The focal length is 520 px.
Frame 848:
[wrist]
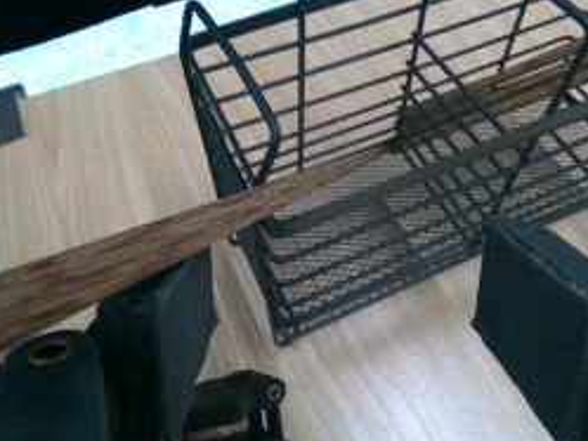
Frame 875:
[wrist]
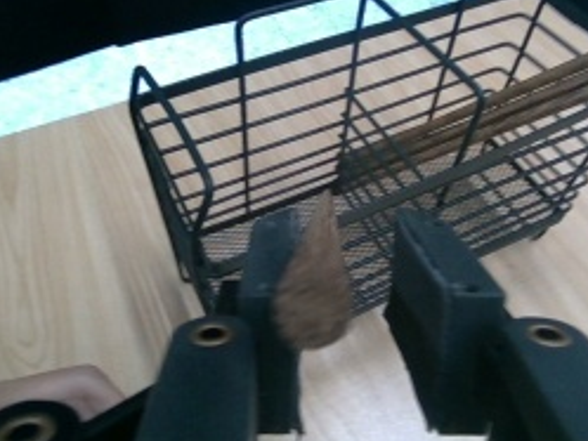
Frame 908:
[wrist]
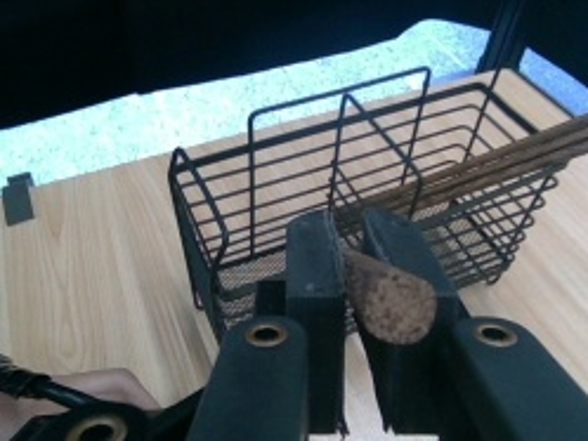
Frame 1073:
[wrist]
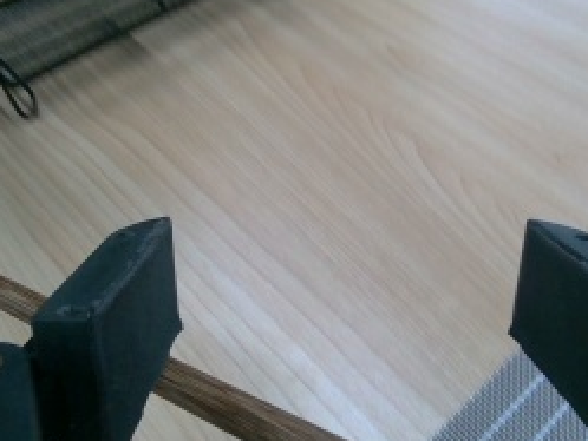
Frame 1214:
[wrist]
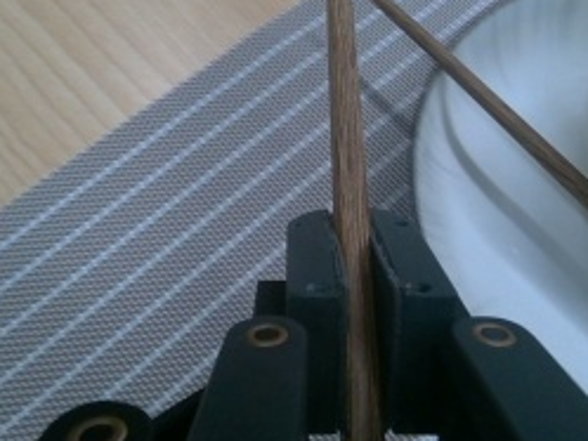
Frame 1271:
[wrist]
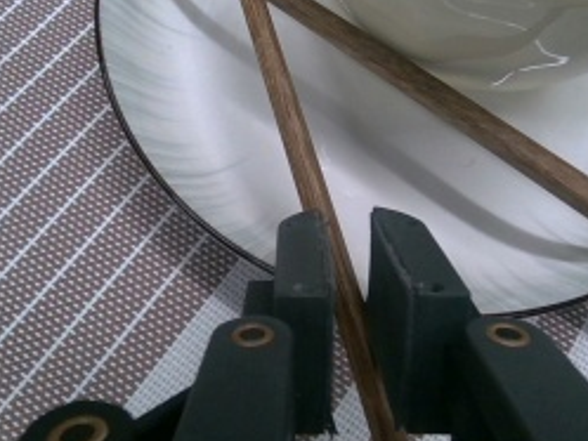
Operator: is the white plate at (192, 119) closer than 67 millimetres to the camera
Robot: No.
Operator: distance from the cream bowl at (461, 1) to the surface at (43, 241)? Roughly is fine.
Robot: My estimate is 124 millimetres.
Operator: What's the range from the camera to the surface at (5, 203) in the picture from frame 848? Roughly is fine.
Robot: Roughly 301 millimetres from the viewpoint.
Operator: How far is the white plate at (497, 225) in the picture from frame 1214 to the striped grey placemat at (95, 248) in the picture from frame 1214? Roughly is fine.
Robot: Just about 140 millimetres.
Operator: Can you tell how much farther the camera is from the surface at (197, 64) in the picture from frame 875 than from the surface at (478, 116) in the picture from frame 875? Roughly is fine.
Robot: Close to 1144 millimetres.
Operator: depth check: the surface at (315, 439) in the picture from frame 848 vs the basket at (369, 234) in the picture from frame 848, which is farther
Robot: I'd go with the basket at (369, 234) in the picture from frame 848.
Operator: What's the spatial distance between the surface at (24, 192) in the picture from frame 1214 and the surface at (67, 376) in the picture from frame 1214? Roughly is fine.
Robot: approx 68 millimetres
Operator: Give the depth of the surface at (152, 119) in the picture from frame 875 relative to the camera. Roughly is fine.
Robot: Close to 365 millimetres.
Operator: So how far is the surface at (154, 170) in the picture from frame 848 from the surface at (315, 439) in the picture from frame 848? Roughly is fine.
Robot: They're about 180 millimetres apart.
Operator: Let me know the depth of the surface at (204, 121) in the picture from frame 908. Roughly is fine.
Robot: 1479 millimetres from the camera.
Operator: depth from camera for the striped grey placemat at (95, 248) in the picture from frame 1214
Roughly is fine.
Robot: 178 millimetres or so.
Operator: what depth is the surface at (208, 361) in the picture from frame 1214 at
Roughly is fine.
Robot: That's 167 millimetres.
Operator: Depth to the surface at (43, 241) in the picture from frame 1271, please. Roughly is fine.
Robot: That's 147 millimetres.
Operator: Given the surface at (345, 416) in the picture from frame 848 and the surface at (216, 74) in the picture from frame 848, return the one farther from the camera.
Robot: The surface at (216, 74) in the picture from frame 848 is the more distant one.
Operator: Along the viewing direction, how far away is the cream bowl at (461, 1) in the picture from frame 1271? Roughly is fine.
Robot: Somewhere near 99 millimetres.
